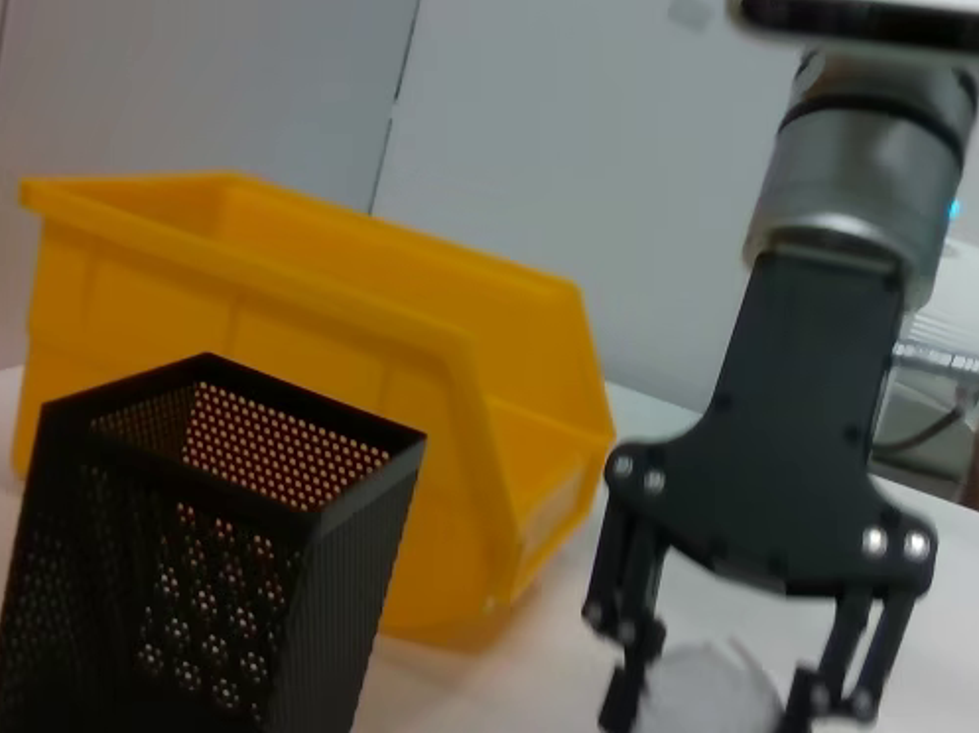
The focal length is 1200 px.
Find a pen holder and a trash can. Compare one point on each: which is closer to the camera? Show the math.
Pen holder: pixel (197, 558), depth ≈ 26.9 cm
Trash can: pixel (316, 322), depth ≈ 41.7 cm
Comparison: 26.9 < 41.7
Closer: pen holder
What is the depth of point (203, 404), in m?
0.344
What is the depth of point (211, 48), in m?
0.670
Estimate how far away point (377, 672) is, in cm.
41.1
